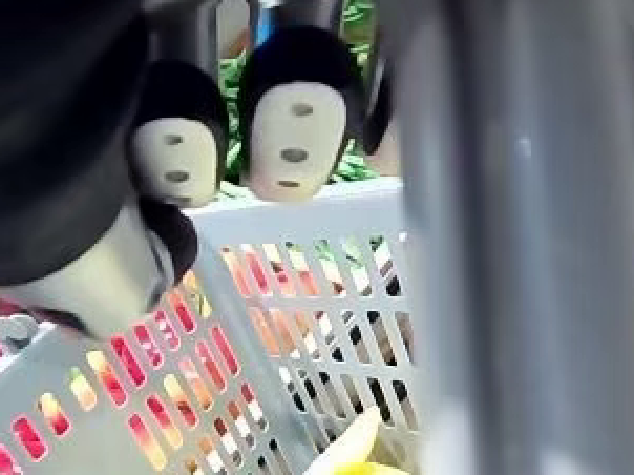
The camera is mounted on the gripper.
Q1. What's the distance to the point at <601, 97> from the camera position? Answer in inches. Just the number.
A1. 2.1

Q2. please estimate depth for the point at <330, 246>
Answer in inches. Just the number.
A2. 12.6

Q3. Please tell me the depth of the point at <364, 101> as seen from the camera. Answer in inches. Just the number.
A3. 4.0

Q4. Tell me the distance between the point at <364, 101> and the point at <343, 217>. Answer in inches. Just the number.
A4. 8.1

